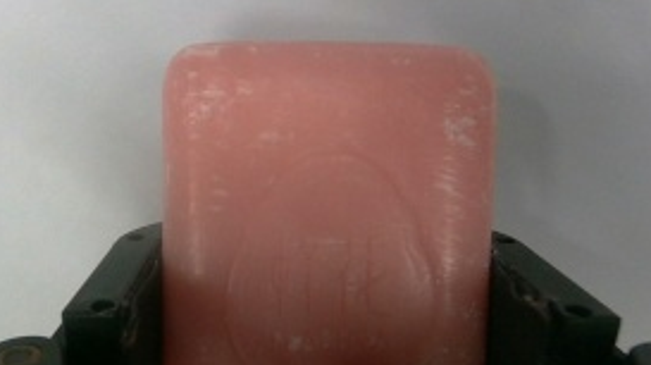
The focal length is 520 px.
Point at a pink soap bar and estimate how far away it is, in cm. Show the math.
Pixel: (330, 137)
Opposite edges: (165, 280), (487, 280)
Span in pixels = 487 - 165 = 322 px
Physical span ≈ 4.7 cm
Depth = focal length · physical span / span in pixels = 520 · 4.7 / 322 = 7.6 cm
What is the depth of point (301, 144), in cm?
7.1
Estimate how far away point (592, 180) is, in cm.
12.0
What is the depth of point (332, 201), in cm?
7.0
